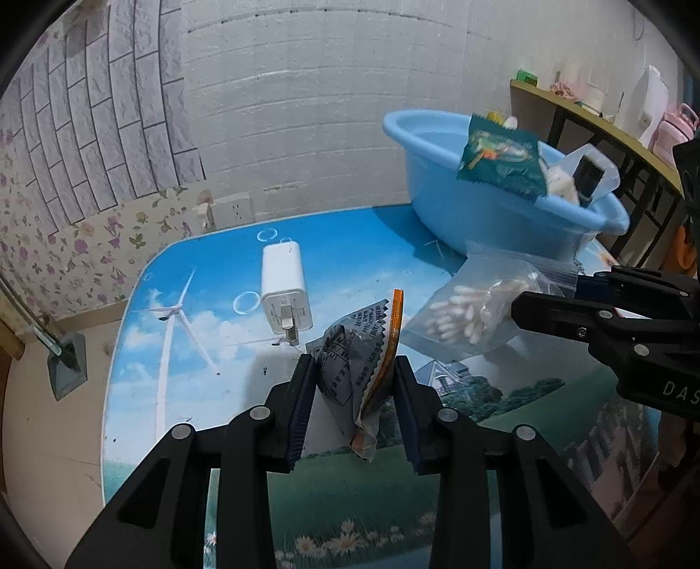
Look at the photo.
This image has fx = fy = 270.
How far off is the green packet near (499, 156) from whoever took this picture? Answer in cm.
It's roughly 11.7 cm from the lens.

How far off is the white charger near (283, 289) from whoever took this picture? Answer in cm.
It's roughly 14.1 cm from the lens.

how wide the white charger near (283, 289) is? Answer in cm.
Just about 2.5 cm.

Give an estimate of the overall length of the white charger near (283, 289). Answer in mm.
close to 65 mm

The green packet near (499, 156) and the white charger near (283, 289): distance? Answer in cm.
Straight line: 14.0 cm.

